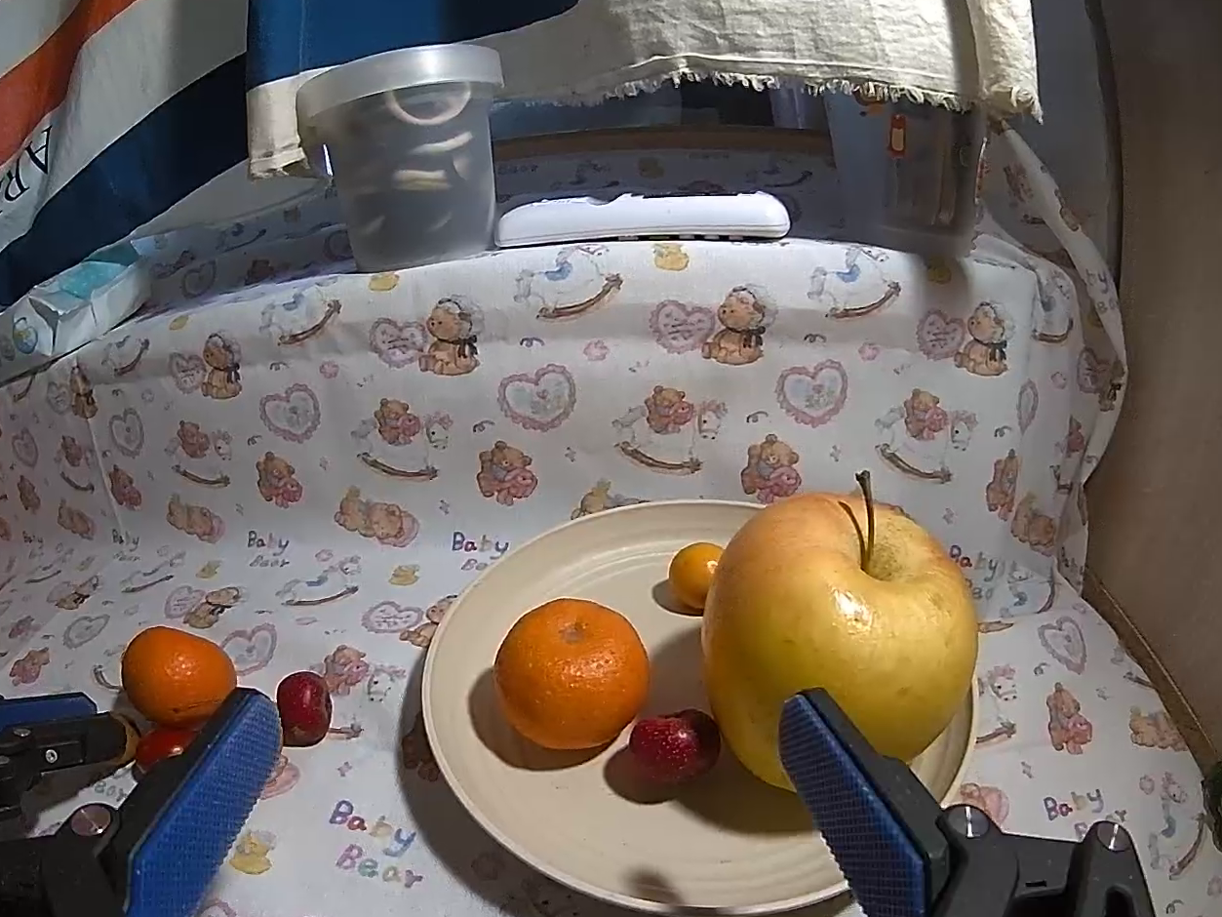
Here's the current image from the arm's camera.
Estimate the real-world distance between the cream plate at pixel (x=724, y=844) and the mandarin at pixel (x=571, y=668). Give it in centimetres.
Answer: 7.2
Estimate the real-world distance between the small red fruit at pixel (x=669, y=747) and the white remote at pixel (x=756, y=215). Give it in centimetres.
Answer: 22.2
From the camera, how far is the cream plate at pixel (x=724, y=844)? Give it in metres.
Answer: 0.153
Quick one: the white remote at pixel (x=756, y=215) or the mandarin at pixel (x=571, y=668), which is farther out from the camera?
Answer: white remote
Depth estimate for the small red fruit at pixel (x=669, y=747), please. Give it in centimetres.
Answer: 16.1
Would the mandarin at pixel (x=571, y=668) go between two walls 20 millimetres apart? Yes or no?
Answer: no
